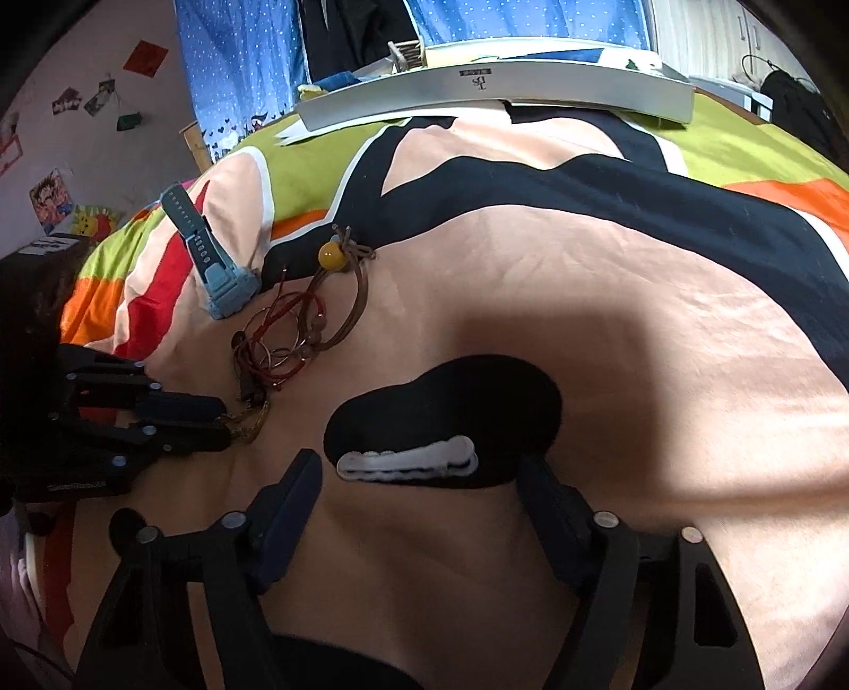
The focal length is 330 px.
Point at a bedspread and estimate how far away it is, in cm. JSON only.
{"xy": [637, 329], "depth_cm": 10.4}
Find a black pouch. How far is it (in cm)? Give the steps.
Location: (451, 408)
Opposite edges: (443, 363), (443, 488)
Apparent size = 488 − 363 = 125 px
Real size ≈ 5.2 cm
Distance = focal length × real size / apparent size = 330 × 5.2 / 125 = 13.7 cm
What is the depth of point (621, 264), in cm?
11.7
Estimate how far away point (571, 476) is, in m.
0.101
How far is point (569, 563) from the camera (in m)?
0.062
